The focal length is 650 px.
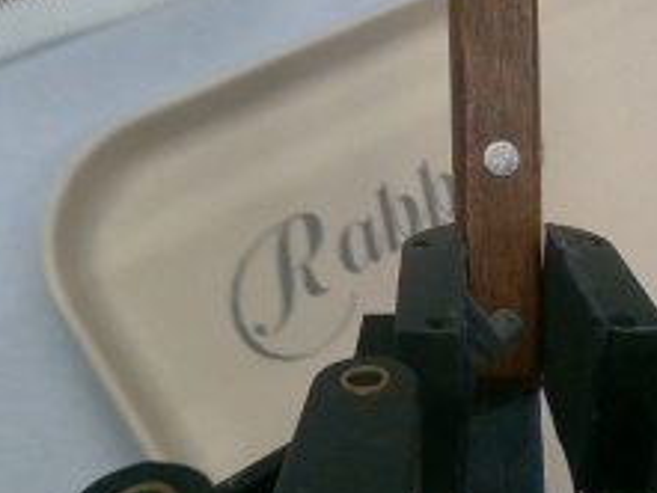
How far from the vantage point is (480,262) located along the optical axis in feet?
0.295

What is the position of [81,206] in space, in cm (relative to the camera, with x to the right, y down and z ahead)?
(-5.3, -0.9, 15.4)

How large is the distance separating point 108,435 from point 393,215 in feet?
0.274

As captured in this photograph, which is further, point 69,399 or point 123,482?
point 69,399

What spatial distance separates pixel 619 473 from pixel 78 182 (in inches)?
4.98

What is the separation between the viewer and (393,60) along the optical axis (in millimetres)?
183

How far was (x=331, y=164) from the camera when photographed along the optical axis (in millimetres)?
171

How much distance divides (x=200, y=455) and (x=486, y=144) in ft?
0.317

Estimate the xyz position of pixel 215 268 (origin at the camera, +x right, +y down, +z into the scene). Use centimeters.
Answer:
(-2.6, 0.5, 16.0)

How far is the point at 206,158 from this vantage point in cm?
16.8

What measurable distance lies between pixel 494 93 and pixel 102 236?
4.03 inches

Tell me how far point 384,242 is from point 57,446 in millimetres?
86

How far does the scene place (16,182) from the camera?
165mm

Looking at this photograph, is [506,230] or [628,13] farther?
[628,13]

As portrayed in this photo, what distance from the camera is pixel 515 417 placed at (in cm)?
8.5

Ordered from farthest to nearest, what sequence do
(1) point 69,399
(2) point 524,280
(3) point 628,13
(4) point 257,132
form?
(3) point 628,13, (4) point 257,132, (1) point 69,399, (2) point 524,280

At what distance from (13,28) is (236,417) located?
11.3cm

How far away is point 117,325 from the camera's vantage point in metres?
0.153

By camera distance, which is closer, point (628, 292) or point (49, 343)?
point (628, 292)

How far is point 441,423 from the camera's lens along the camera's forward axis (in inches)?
2.85

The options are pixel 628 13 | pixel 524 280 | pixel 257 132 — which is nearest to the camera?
pixel 524 280

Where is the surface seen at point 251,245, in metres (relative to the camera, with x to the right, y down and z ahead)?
(-0.018, 0.000, 0.162)

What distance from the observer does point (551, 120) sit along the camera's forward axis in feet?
0.602
